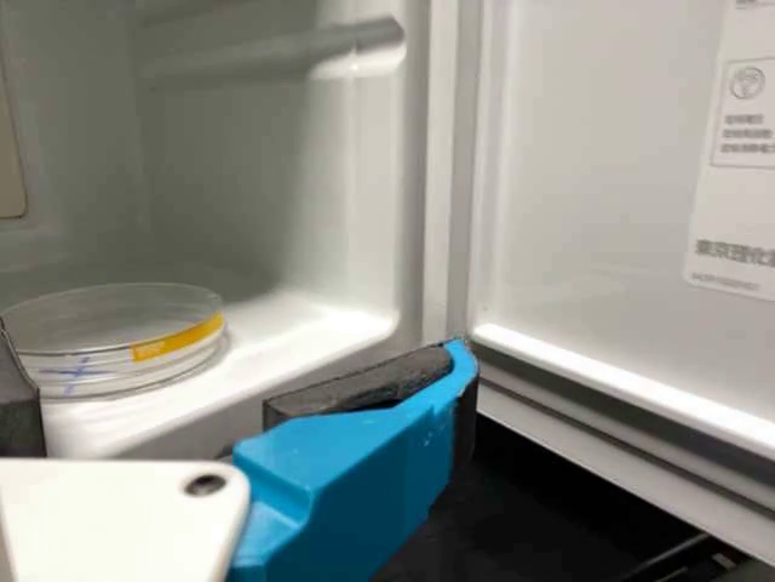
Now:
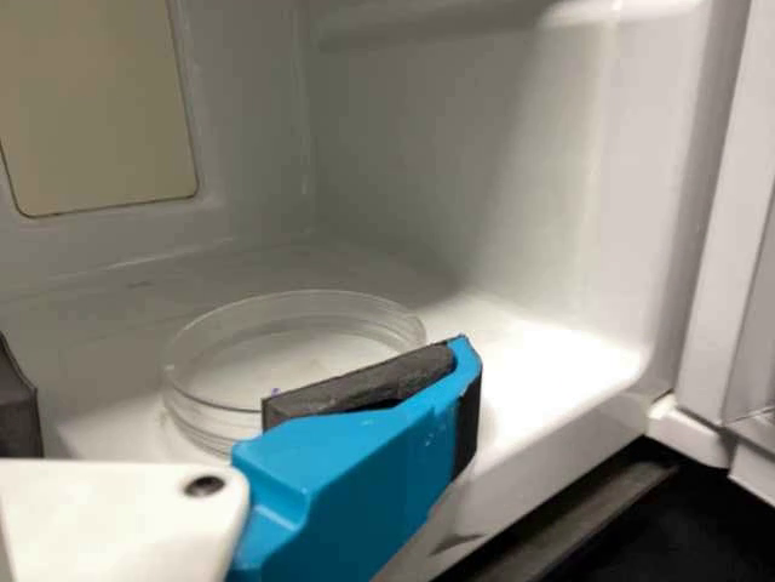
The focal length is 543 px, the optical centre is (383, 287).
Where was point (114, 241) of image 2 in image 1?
out of view
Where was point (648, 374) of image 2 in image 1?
[400, 331]
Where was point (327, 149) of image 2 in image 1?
[157, 174]
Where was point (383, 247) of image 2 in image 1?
[210, 258]
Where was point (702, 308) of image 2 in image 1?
[428, 279]
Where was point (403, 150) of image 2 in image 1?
[221, 173]
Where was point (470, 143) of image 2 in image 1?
[270, 166]
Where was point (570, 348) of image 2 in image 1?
[348, 319]
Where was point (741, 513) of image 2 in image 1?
[481, 437]
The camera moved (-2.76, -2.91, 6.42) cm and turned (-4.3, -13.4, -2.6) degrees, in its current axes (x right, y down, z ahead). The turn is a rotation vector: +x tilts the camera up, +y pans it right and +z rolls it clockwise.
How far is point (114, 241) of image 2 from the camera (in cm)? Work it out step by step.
Match in image 1: out of view, so can't triangulate
Depth ≈ 34.3 cm
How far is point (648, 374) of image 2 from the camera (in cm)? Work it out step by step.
Match in image 1: (400, 331)
Lens distortion: small
Corrected for the turn = (400, 331) rotated by (4.3, 13.4, 2.6) degrees = (529, 295)
Parallax in x = 529 - 648 = -119 px
Pixels from centre = 529 - 383 = 146 px
Depth = (focal length · move right - pixels from centre · move ahead) / parallax = (543 · (-2.76) - 146 · 6.42) / (-119) = (-1498.68 - 937.32) / (-119) = -2436 / (-119) = 20.5 cm
